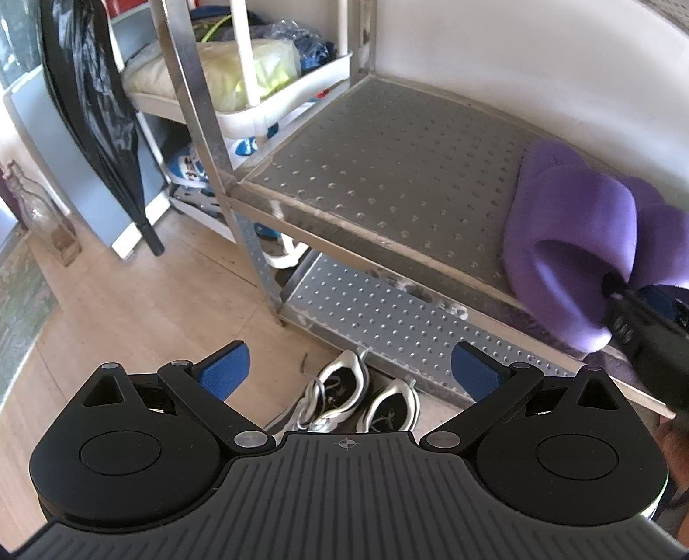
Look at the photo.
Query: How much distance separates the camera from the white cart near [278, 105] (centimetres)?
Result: about 31.4 cm
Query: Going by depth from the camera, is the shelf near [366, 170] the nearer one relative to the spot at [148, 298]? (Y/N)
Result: Y
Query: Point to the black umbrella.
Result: [95, 105]
